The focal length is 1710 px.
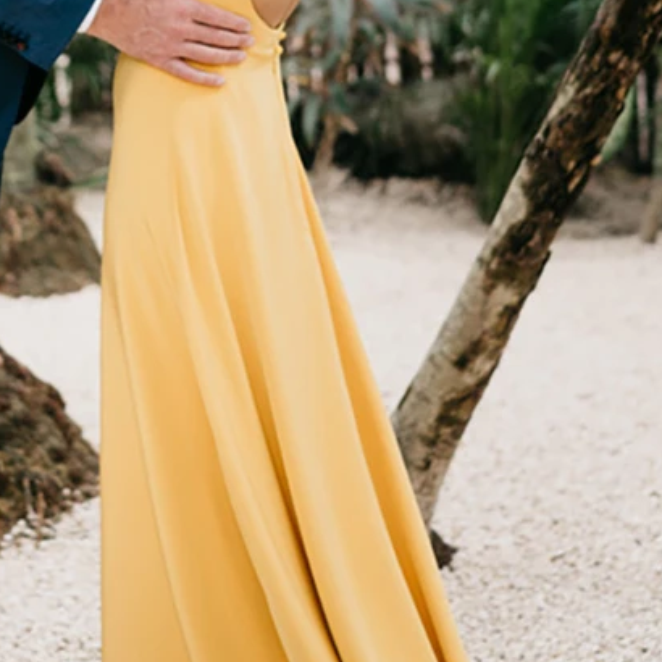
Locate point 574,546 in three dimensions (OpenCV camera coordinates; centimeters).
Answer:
(49, 43, 353)

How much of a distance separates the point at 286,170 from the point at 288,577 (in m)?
0.52

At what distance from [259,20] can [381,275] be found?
11.1 feet

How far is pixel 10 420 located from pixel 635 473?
1.40m

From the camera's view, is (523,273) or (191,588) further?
(523,273)

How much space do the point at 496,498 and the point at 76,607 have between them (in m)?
1.04

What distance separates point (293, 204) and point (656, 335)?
2.88 m

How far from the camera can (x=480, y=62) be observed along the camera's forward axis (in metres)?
6.18

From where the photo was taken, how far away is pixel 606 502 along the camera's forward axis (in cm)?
376

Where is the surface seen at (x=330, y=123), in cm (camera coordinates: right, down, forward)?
(0, -78, 638)

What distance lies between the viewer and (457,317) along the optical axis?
125 inches

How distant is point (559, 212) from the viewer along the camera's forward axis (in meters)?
3.04

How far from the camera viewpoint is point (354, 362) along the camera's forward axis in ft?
7.52

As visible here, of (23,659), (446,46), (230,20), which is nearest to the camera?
(230,20)

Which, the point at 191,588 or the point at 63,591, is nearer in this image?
the point at 191,588

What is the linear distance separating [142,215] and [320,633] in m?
0.57

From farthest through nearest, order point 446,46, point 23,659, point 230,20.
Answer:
point 446,46
point 23,659
point 230,20

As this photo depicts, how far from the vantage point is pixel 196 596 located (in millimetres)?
2187

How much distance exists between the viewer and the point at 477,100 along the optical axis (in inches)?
242

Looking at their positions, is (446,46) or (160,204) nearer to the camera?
(160,204)

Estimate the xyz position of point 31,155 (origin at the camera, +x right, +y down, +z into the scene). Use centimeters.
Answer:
(-91, -53, 515)

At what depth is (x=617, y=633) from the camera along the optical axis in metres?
3.11

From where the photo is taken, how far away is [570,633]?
312cm
